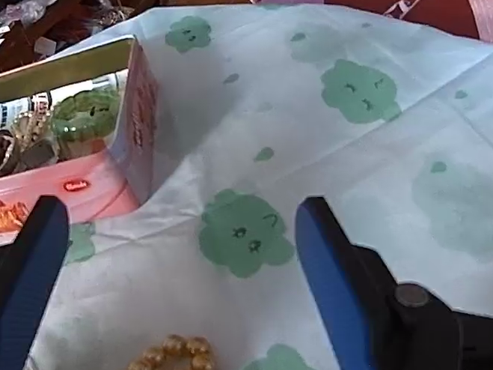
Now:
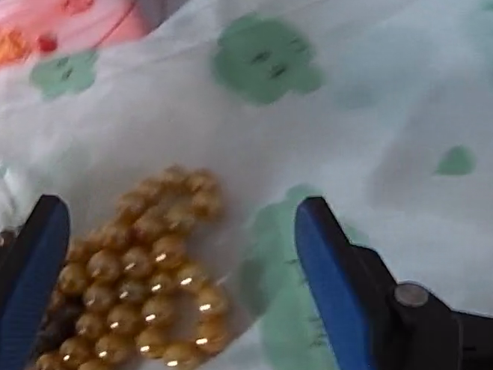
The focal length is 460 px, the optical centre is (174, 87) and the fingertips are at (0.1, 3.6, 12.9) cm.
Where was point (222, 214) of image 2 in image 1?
out of view
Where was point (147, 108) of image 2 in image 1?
[143, 280]
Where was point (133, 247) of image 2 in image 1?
out of view
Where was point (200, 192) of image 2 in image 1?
[197, 355]
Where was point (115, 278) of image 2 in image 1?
out of view
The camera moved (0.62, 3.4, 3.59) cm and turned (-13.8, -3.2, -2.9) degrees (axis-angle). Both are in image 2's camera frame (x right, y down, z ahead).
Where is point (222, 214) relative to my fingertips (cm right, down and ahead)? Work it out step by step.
Same point in image 1: out of view, so can't triangulate
Depth: about 15.5 cm
Right of the camera = (x - centre x) * depth / focal length = (222 - 174) * 15.5 / 460 = 1.6 cm
Down from the camera = (y - centre y) * depth / focal length = (214 - 87) * 15.5 / 460 = 4.3 cm
Offset = (right, down, depth) - fingertips = (1.6, 4.3, 15.5) - (0.1, 3.6, 12.9) = (1.5, 0.7, 2.6) cm
Between the fingers? no
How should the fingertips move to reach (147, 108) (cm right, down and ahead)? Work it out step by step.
Same point in image 1: (143, 280)
Lens distortion: too large to triangulate
Depth: about 20.7 cm
Right of the camera = (x - centre x) * depth / focal length = (147 - 174) * 20.7 / 460 = -1.2 cm
Down from the camera = (y - centre y) * depth / focal length = (108 - 87) * 20.7 / 460 = 0.9 cm
Offset = (right, down, depth) - fingertips = (-1.2, 0.9, 20.7) - (0.1, 3.6, 12.9) = (-1.3, -2.7, 7.8) cm
Between the fingers? no
